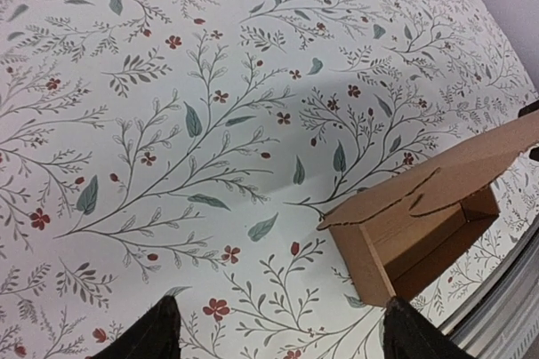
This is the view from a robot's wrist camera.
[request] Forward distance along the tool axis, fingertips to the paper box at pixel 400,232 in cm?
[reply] 16.4 cm
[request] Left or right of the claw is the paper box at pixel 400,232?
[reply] right
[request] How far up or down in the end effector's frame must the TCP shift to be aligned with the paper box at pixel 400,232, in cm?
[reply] down: 9.8 cm
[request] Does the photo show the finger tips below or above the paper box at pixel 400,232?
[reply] below
